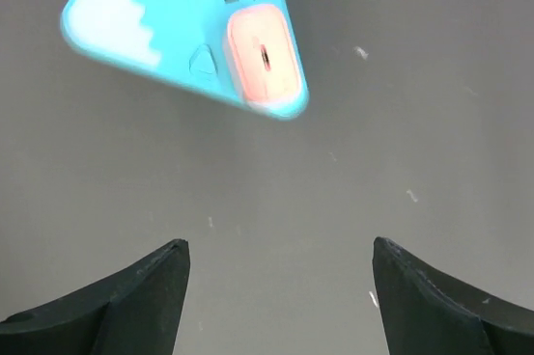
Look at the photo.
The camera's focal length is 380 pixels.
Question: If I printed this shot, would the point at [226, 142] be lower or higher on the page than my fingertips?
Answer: Higher.

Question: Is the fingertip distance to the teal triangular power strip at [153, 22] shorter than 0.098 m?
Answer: No.

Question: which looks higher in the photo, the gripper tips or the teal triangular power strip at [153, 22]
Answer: The teal triangular power strip at [153, 22].

